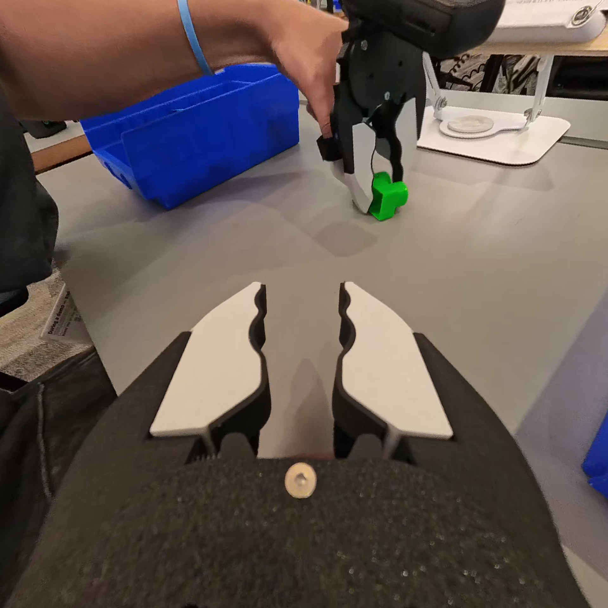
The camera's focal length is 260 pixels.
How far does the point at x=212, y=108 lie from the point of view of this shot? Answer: 32.8 cm
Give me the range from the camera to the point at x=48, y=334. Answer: 61.2 cm
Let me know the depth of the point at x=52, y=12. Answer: 21.5 cm
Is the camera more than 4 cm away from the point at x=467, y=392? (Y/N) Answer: Y
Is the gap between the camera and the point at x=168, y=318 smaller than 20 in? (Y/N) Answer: Y
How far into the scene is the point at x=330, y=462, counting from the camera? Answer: 5.2 cm
